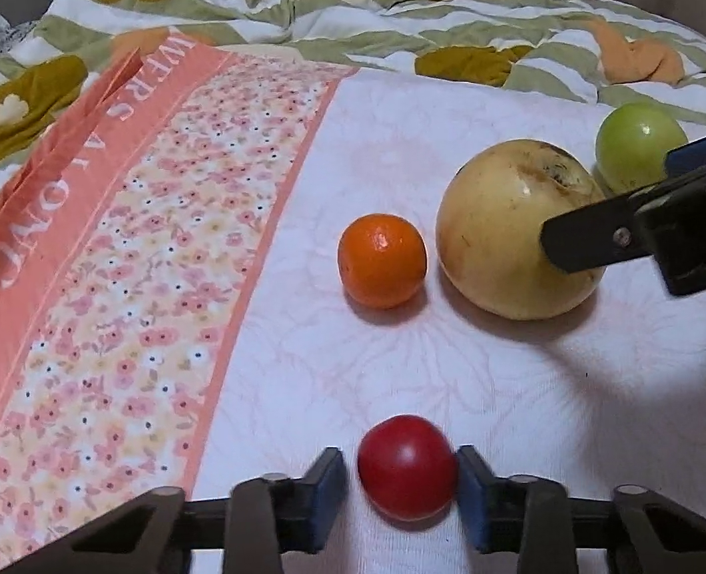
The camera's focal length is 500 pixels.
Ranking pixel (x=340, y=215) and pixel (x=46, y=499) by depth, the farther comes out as pixel (x=340, y=215).
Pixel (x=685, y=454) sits 15.3 cm from the camera.
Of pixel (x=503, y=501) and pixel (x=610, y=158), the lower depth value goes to pixel (x=503, y=501).
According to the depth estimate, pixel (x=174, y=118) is 31.7 cm from the camera.
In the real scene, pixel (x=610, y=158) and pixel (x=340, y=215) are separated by 14.2 cm, point to point.
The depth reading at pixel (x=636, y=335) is 18.8 cm.
